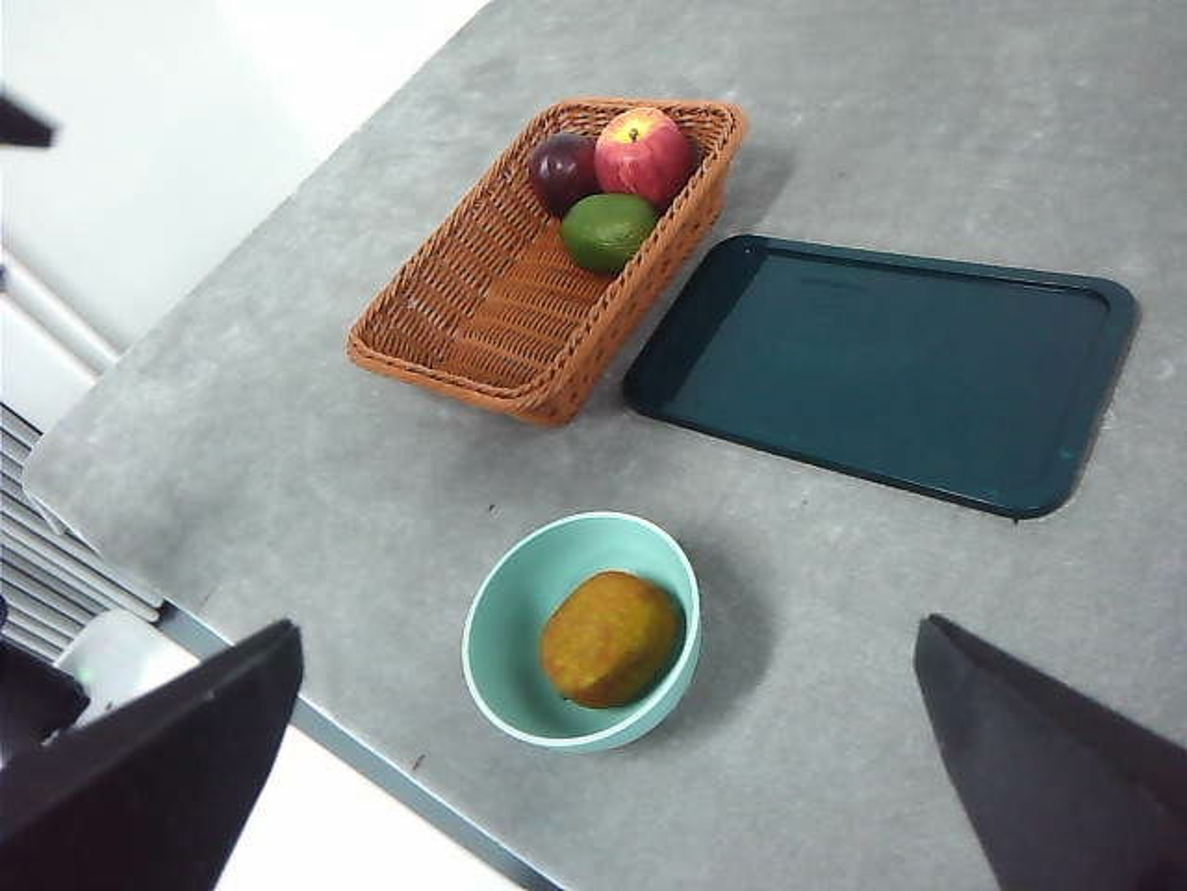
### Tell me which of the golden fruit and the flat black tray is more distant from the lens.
The flat black tray

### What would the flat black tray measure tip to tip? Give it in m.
Roughly 0.271 meters

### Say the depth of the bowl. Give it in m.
Roughly 0.434 meters

